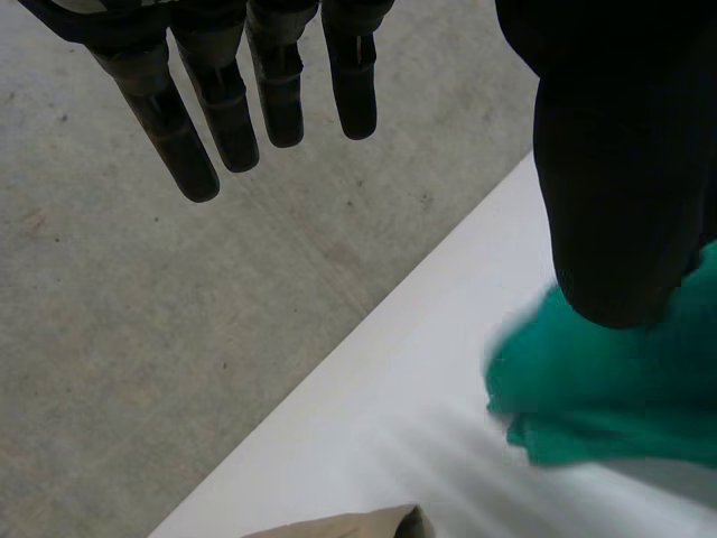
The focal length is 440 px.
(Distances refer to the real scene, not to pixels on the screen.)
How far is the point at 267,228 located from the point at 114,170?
0.217 metres

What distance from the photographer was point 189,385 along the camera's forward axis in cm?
62.3

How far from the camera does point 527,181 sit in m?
0.712

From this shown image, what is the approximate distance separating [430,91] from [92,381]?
68.6 centimetres

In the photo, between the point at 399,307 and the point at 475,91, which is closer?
the point at 399,307

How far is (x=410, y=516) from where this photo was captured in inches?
10.49

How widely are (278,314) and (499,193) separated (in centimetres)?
42.5

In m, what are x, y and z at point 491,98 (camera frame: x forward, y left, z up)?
(0.800, -0.241, 0.320)

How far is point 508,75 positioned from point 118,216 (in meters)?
0.705

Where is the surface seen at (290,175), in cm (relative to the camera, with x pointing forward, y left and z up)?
(67.4, 10.5, 14.9)

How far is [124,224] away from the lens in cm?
59.5

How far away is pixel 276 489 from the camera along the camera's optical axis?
0.487m

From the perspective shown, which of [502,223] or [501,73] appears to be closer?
[502,223]

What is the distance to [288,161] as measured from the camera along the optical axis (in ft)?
2.209

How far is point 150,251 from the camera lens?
23.87 inches

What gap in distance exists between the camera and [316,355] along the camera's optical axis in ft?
2.249

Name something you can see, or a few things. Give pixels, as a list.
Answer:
- green towel [604, 402]
